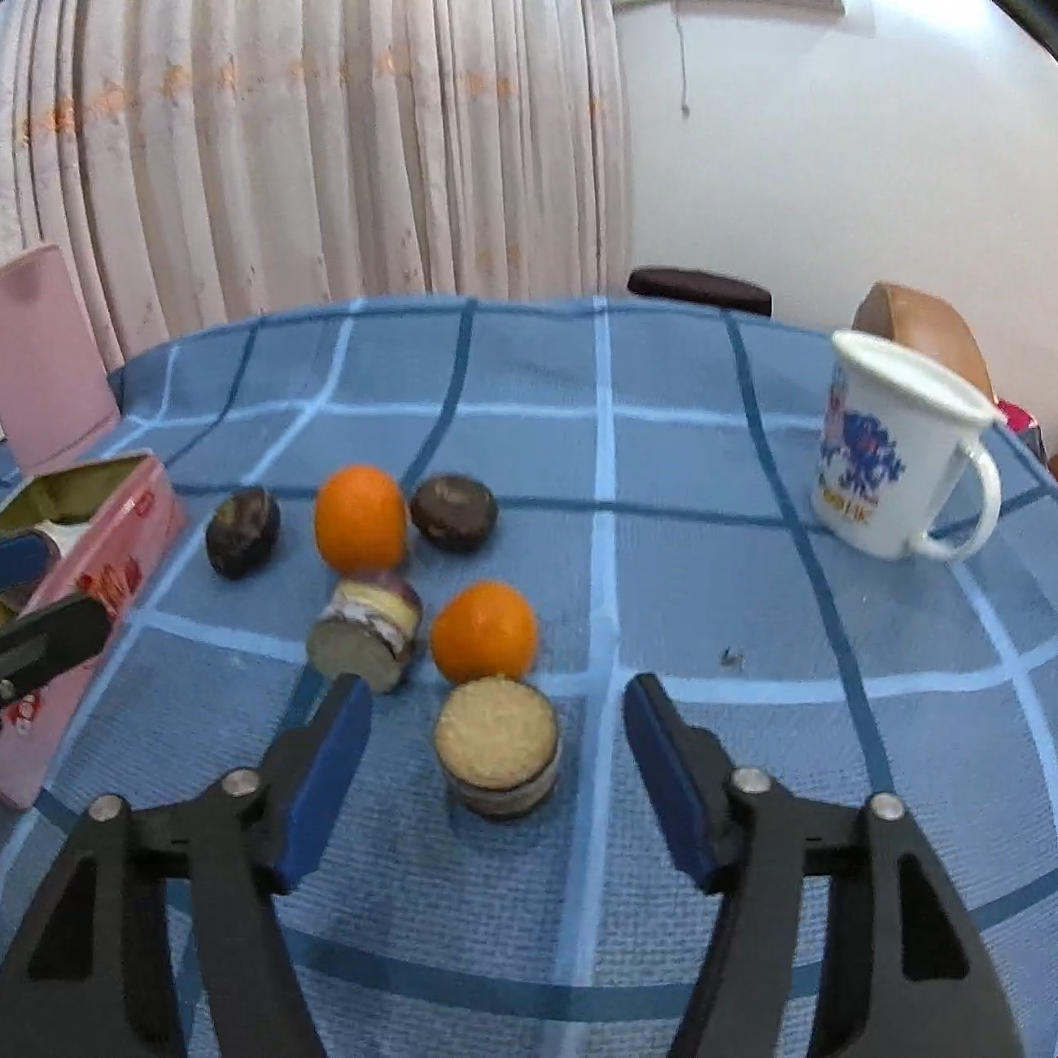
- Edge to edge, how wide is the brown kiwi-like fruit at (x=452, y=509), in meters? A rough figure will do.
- 0.04 meters.
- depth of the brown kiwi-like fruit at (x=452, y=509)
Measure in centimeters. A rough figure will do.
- 21 centimeters.
